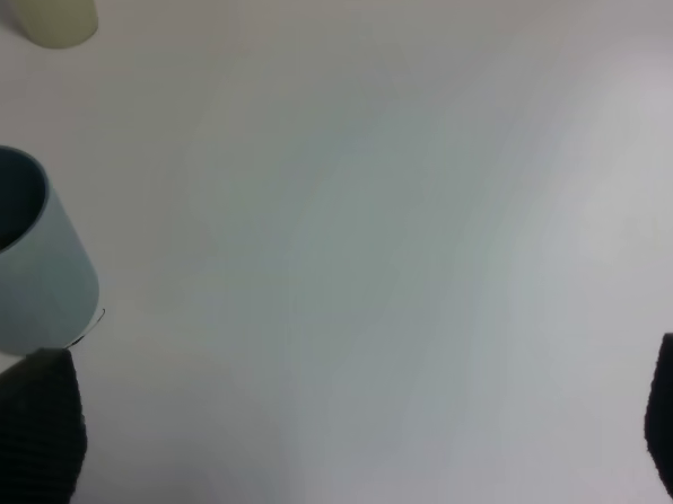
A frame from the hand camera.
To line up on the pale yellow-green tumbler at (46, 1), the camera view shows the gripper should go up.
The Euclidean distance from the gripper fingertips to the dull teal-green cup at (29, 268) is 18 cm.
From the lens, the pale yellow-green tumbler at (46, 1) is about 41 cm away.
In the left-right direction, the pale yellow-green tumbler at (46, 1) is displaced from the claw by 17 cm to the left.
